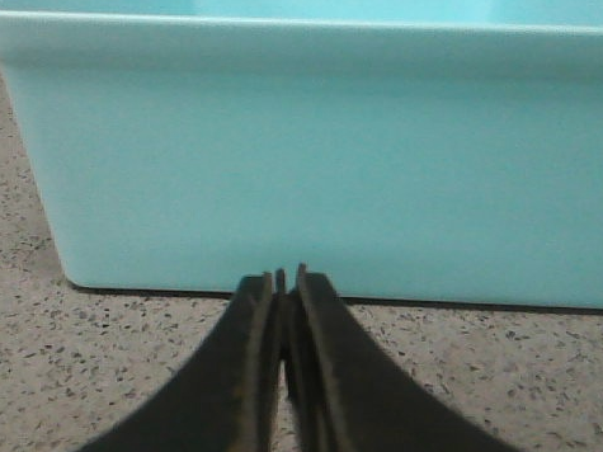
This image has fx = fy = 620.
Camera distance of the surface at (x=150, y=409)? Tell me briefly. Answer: The camera is 0.07 meters from the surface at (x=150, y=409).
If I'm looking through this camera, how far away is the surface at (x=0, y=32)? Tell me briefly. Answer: 0.17 meters.
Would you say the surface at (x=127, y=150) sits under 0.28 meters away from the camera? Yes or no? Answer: yes
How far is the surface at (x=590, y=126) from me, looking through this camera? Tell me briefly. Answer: The camera is 0.18 meters from the surface at (x=590, y=126).
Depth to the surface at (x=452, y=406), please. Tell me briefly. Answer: I'd say 0.19 meters.
